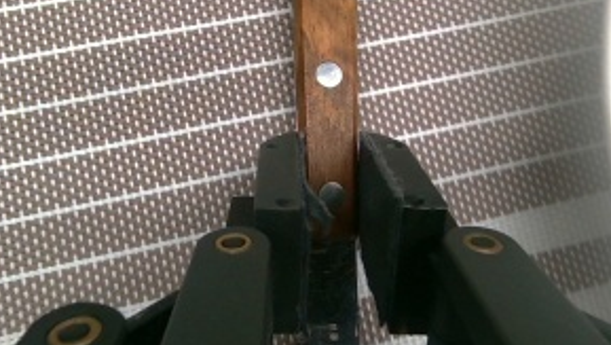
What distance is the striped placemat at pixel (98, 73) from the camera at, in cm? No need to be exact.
It's 11 centimeters away.

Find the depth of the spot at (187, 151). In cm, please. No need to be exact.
Somewhere near 11 centimeters.

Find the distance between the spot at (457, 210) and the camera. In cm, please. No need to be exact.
It's about 12 centimeters away.

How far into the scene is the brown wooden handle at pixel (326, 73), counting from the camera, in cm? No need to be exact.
It's roughly 10 centimeters from the lens.

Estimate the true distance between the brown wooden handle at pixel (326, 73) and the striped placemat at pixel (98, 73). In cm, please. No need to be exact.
They're about 6 centimeters apart.

